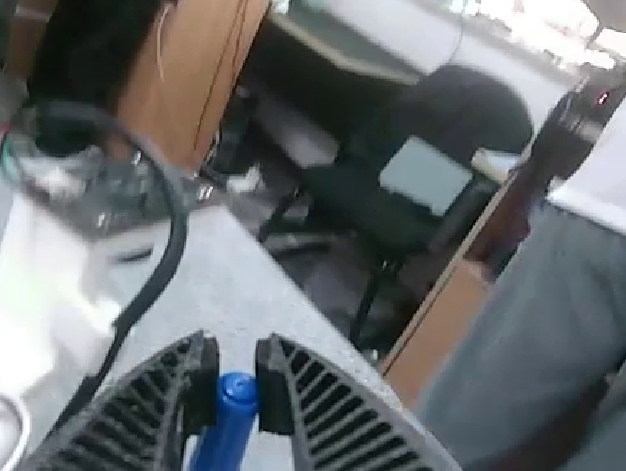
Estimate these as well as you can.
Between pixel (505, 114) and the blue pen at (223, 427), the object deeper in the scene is pixel (505, 114).
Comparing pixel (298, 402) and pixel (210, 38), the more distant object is pixel (210, 38).
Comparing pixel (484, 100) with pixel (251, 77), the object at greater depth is pixel (251, 77).
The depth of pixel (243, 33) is 1.86 m.
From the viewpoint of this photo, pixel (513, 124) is 1.69 m away.
